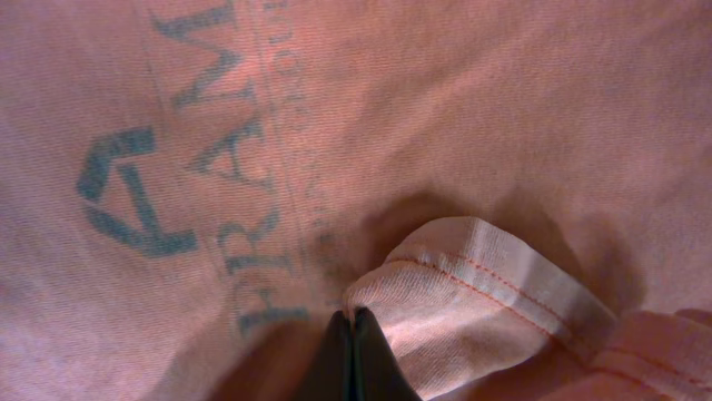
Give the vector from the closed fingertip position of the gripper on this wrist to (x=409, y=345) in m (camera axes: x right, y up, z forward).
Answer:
(0.017, -0.011, 0.017)

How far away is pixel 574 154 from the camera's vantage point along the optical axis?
109 millimetres

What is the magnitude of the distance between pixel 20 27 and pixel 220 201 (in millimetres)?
68

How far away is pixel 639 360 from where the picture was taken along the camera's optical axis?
0.092 meters

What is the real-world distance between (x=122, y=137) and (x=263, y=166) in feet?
0.132

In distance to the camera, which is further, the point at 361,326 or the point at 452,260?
the point at 452,260

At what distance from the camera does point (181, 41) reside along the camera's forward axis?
3.82 inches

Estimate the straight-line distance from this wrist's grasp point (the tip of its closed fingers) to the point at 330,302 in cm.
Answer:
2.1

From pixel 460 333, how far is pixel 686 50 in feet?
0.348

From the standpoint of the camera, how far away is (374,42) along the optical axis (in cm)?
9.9

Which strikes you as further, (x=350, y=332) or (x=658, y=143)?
(x=658, y=143)

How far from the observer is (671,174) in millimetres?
112

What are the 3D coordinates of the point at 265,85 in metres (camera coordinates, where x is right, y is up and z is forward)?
(-0.026, 0.032, 0.100)

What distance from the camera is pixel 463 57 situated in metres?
0.101

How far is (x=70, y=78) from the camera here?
0.098 metres

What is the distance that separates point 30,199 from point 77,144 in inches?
0.89

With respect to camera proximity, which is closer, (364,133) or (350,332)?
(350,332)

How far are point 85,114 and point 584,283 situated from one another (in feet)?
0.528

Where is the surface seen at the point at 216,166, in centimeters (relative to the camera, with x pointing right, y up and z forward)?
(-4.1, 1.0, 10.5)

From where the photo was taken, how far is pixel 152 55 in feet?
0.320

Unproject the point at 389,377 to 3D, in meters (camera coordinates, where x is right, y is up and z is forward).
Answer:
(0.006, -0.030, 0.061)

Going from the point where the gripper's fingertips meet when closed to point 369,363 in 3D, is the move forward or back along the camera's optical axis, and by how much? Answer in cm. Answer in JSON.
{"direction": "back", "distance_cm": 3.0}

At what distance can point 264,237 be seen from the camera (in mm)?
110

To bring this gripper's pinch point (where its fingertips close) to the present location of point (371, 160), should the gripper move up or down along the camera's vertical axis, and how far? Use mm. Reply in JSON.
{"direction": "up", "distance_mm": 46}
